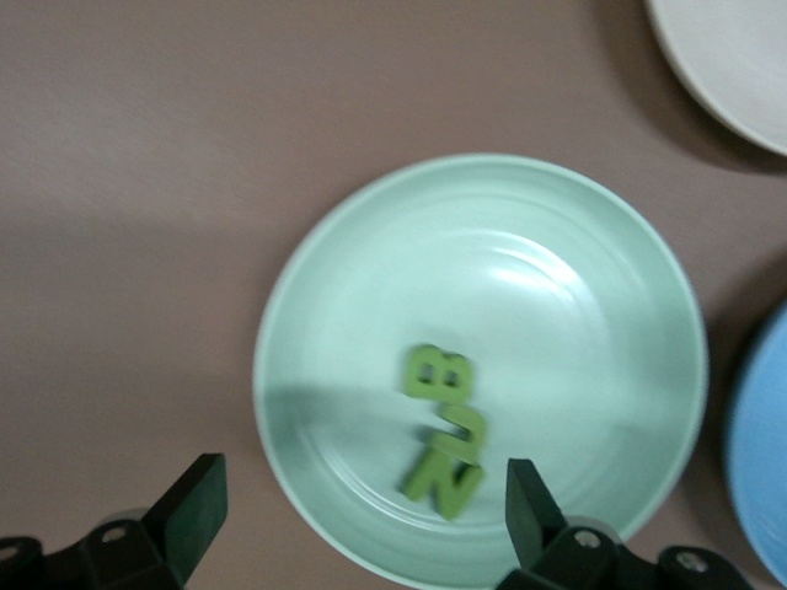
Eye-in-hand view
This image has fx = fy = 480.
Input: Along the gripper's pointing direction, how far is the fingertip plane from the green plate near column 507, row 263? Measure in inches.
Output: 2.6 inches
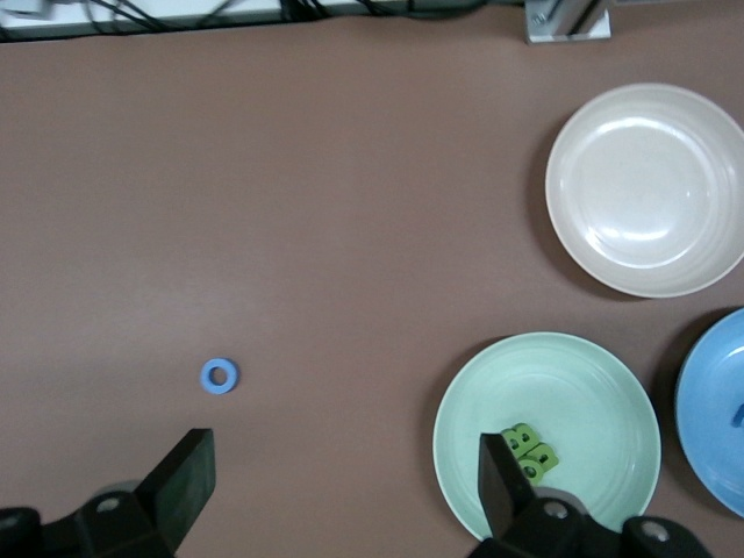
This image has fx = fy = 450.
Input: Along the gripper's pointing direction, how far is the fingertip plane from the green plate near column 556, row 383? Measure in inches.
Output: 9.4 inches
